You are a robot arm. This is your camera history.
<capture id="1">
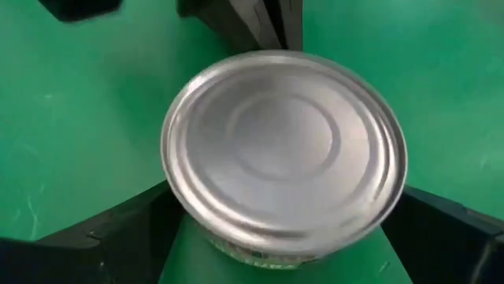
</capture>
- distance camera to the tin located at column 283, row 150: 10.0 cm
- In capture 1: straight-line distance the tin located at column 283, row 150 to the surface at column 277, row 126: 1.0 cm
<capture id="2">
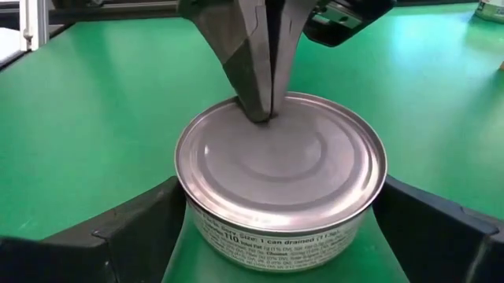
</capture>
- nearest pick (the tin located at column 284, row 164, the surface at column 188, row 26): the tin located at column 284, row 164
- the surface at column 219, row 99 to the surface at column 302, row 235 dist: 14.6 cm
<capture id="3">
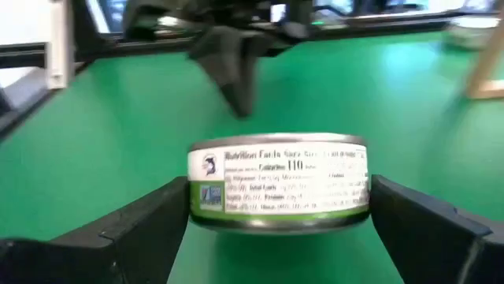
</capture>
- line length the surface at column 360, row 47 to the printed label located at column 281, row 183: 41.4 cm
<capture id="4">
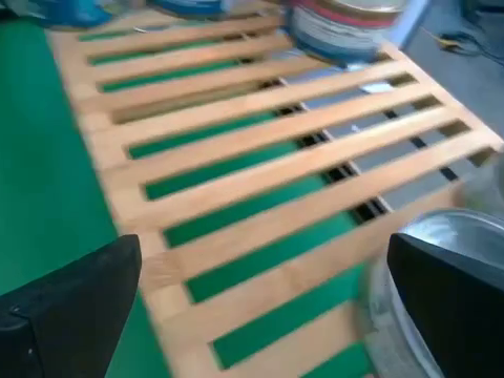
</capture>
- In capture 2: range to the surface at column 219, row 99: 20.4 cm
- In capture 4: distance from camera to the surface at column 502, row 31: 234.3 cm
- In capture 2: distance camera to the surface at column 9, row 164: 15.3 cm
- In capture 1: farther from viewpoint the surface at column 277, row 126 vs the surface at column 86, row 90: the surface at column 86, row 90
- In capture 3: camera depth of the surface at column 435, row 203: 7.7 cm
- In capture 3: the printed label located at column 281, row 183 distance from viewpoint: 8.5 cm
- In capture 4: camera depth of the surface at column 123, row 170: 16.9 cm
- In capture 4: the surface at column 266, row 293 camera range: 14.9 cm
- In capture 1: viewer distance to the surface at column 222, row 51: 15.9 cm
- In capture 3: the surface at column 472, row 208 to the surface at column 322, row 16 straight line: 41.3 cm
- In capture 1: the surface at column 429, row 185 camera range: 12.9 cm
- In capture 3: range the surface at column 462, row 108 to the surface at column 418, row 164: 11.5 cm
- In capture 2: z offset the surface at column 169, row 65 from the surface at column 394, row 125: 8.0 cm
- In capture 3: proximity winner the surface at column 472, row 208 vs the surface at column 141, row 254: the surface at column 141, row 254
